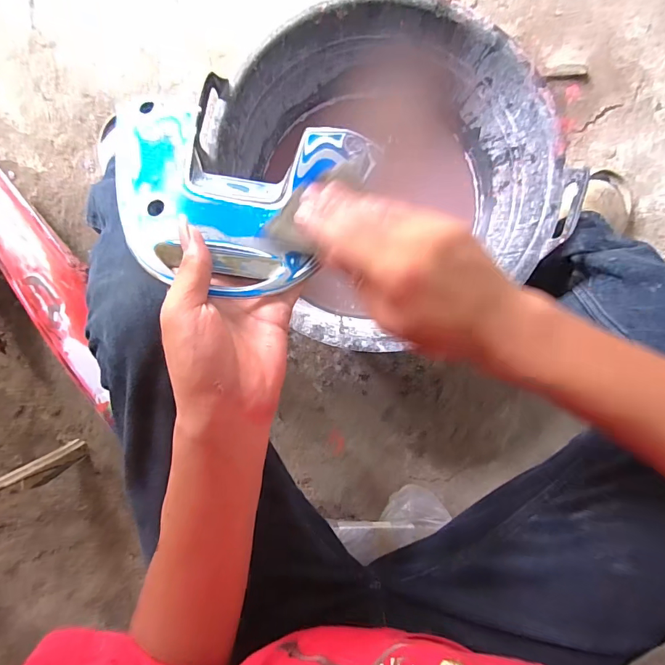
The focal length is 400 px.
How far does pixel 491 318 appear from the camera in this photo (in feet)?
0.81

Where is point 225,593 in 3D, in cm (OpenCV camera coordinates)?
(-7.9, 19.1, 27.3)

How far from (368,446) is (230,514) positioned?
47.2cm

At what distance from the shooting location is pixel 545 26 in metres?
0.80

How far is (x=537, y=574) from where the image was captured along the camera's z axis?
333mm

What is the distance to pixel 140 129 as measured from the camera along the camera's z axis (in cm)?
29.7

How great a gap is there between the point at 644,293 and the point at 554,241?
0.12m

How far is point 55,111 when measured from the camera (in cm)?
70.3

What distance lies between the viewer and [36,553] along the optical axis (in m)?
0.65

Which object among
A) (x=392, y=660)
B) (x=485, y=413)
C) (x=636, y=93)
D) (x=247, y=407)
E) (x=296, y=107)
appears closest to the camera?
(x=247, y=407)

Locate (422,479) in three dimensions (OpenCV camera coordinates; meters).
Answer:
(0.153, 0.259, 0.696)

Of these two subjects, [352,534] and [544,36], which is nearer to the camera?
[352,534]

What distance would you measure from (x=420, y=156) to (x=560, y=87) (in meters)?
0.30

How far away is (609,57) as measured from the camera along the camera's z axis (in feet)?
2.61

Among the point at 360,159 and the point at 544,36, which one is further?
the point at 544,36

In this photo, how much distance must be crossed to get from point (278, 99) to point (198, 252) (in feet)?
1.55

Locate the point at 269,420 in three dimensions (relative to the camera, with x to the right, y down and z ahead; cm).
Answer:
(-4.2, 5.6, 24.8)

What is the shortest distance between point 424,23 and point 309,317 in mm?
435

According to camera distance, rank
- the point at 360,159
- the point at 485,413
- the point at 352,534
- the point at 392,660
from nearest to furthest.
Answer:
the point at 392,660, the point at 360,159, the point at 352,534, the point at 485,413

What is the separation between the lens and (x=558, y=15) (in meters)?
0.80

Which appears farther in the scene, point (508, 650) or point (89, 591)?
point (89, 591)

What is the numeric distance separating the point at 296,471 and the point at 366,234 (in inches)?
21.43

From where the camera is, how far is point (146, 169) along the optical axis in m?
0.28
